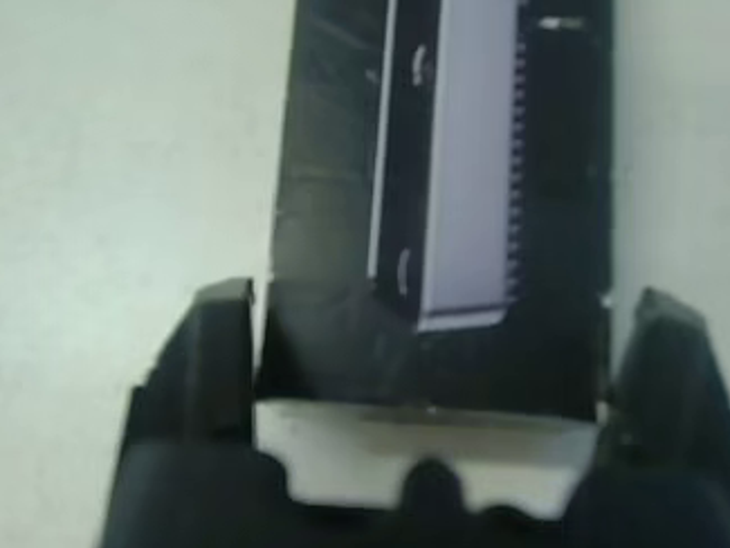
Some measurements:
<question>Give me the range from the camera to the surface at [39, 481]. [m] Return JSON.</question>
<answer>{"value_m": 0.122}</answer>
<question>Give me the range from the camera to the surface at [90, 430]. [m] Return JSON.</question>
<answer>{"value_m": 0.124}</answer>
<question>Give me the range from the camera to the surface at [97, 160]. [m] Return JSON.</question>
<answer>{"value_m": 0.144}</answer>
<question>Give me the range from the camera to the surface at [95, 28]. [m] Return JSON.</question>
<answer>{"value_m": 0.155}</answer>
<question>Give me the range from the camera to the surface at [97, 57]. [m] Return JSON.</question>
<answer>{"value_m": 0.153}</answer>
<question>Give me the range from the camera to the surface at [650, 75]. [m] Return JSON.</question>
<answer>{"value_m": 0.141}</answer>
